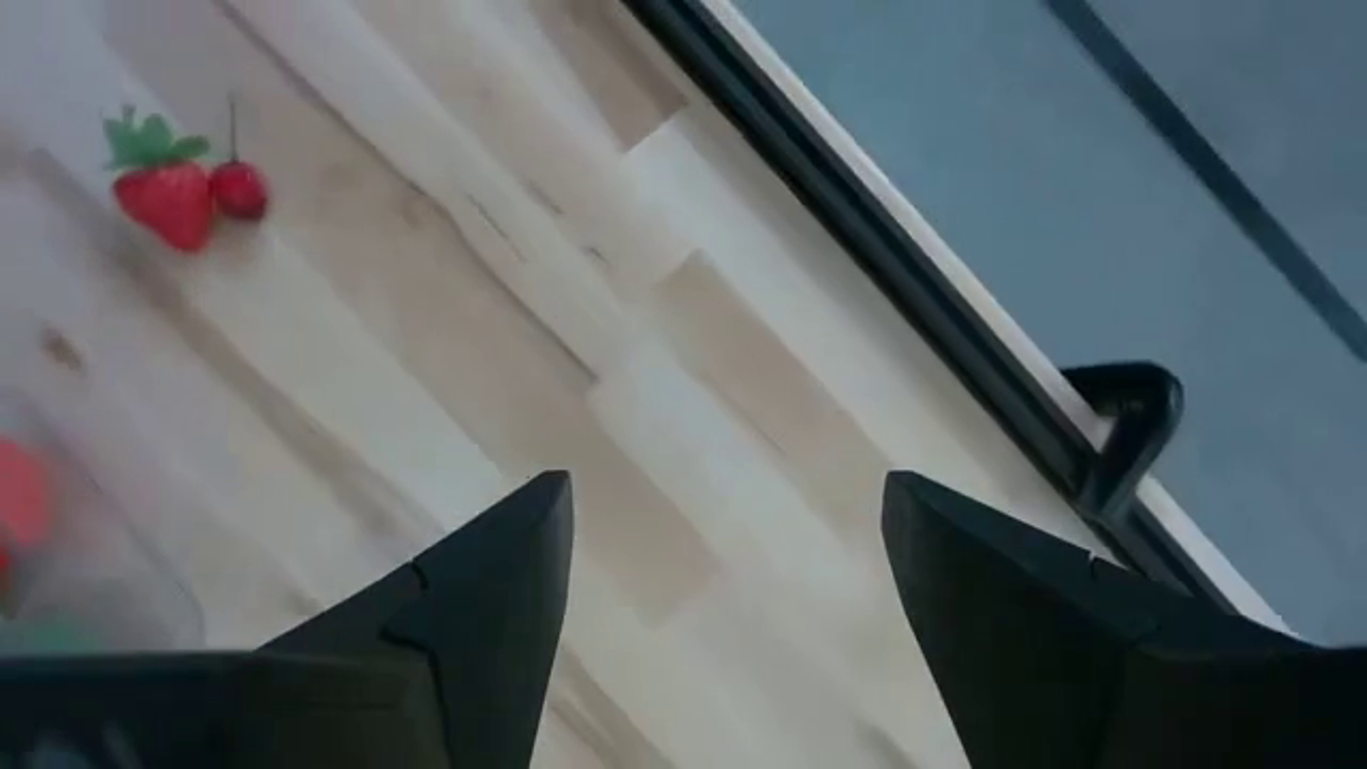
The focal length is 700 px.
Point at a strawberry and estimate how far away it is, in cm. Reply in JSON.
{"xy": [163, 199], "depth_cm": 25.9}
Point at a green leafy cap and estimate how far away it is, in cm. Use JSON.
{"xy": [144, 146], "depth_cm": 25.9}
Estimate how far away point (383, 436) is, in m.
0.288
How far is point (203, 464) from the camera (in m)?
0.275
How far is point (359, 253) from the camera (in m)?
0.293
